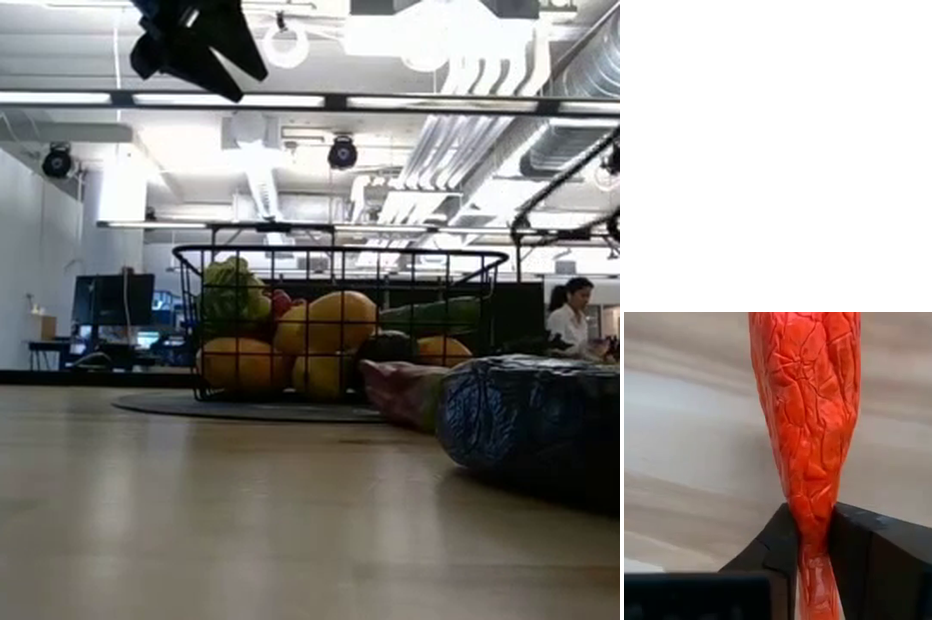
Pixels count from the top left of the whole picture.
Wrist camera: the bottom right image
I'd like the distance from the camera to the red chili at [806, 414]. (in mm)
About 76 mm from the camera.
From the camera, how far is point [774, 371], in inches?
I'd estimate 2.9 in.
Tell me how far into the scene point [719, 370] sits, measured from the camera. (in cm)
That's 13.0 cm.
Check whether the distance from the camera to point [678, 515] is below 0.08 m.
no
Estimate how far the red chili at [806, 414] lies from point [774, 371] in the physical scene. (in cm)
About 1.4 cm.
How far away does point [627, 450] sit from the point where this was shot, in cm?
Roughly 14.7 cm.
